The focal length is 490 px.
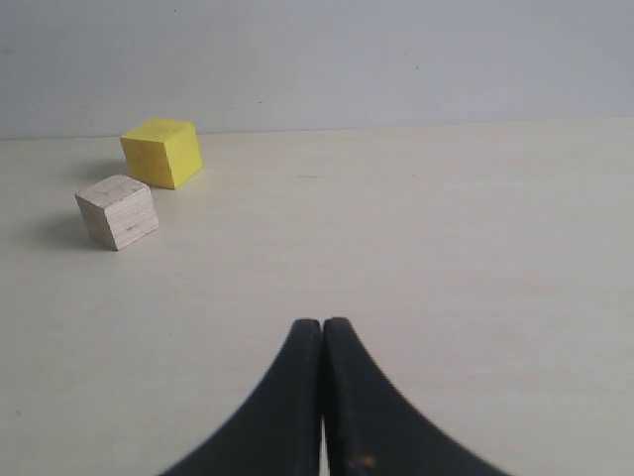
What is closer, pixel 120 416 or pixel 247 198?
pixel 120 416

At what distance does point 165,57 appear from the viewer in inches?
25.55

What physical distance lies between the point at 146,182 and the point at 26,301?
0.203 meters

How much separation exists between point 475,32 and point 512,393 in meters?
0.454

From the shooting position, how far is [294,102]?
2.205ft

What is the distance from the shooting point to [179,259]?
456mm

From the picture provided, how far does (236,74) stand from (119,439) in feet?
1.578

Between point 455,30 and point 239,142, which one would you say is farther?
point 239,142

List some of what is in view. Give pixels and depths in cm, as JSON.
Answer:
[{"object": "medium-small pale cube", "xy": [117, 210], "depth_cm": 45.8}, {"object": "yellow cube", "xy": [160, 151], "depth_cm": 54.5}]

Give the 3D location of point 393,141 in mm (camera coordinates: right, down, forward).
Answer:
(104, -102, 643)

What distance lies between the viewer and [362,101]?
2.185 ft

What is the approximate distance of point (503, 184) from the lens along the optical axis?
0.533 meters

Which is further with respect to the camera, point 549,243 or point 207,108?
point 207,108

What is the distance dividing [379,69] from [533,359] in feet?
1.395

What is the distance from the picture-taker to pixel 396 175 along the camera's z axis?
566 millimetres

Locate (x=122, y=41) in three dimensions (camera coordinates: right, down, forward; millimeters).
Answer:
(-251, -231, 641)

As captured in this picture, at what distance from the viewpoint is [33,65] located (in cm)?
66.7

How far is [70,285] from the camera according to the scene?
1.427ft
